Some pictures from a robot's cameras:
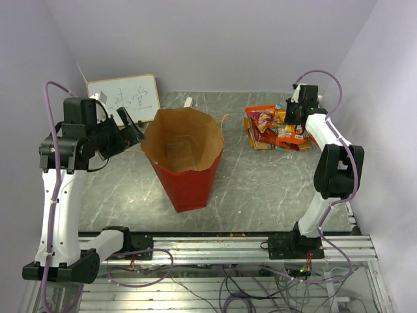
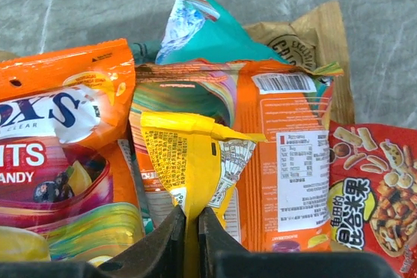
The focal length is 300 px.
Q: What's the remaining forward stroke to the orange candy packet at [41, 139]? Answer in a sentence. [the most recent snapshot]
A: Depth-wise, along the approach, the orange candy packet at [41, 139] lies in front of the fingers by 0.021 m.
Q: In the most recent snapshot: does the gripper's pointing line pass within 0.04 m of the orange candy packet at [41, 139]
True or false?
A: false
